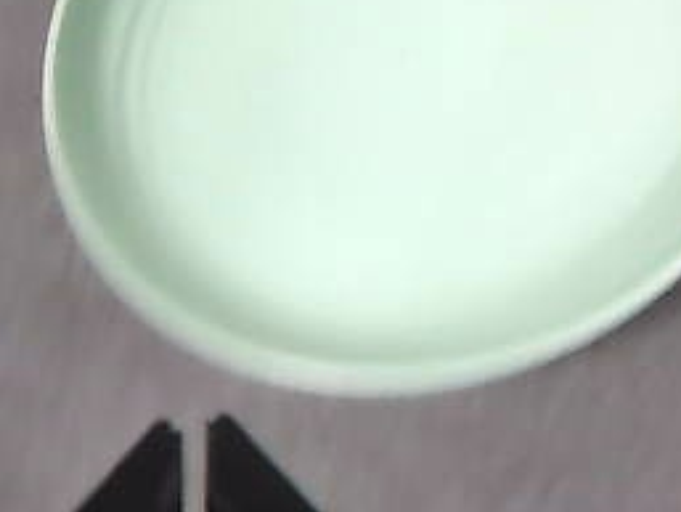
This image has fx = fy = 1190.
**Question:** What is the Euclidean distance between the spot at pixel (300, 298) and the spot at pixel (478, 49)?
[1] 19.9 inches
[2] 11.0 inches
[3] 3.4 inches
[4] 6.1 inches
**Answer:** [3]

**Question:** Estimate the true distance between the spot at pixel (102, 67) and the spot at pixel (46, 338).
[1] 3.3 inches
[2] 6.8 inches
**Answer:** [1]

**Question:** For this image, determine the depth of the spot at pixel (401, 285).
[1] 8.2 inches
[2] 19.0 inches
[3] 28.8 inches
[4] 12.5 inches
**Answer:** [4]

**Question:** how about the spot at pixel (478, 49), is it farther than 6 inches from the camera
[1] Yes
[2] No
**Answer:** [1]

